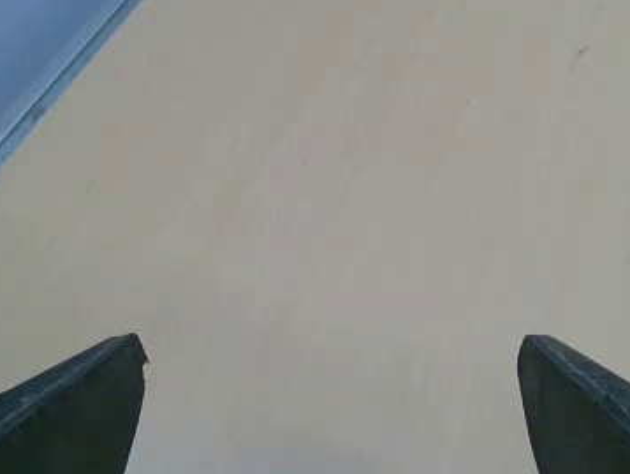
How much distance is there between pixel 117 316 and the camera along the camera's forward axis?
0.848 feet

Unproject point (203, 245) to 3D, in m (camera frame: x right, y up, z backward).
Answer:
(-0.044, -0.004, -0.274)

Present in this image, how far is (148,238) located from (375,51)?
143 mm

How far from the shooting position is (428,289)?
0.835 ft

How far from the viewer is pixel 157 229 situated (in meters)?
0.281

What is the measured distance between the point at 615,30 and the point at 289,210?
190 mm

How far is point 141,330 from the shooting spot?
10.00 inches

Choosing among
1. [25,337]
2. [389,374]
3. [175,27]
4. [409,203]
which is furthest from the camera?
[175,27]

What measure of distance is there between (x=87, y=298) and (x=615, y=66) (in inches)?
10.06

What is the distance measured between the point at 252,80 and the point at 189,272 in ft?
0.357

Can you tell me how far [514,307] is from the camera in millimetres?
247

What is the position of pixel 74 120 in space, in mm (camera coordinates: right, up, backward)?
(-109, 52, -323)

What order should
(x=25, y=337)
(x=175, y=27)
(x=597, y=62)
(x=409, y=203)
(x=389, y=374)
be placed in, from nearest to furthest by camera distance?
1. (x=389, y=374)
2. (x=25, y=337)
3. (x=409, y=203)
4. (x=597, y=62)
5. (x=175, y=27)

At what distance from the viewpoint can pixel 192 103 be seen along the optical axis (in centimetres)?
32.4

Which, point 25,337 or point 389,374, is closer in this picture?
point 389,374

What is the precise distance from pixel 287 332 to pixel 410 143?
104mm

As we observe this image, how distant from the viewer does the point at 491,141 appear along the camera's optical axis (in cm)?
29.6

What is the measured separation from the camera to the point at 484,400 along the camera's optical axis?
8.93 inches

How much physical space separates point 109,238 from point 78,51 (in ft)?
0.434

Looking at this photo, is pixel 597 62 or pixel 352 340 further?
pixel 597 62

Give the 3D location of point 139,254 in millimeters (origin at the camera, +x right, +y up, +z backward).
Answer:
(-68, -7, -275)

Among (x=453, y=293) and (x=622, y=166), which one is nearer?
(x=453, y=293)

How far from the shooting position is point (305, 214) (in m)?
0.280
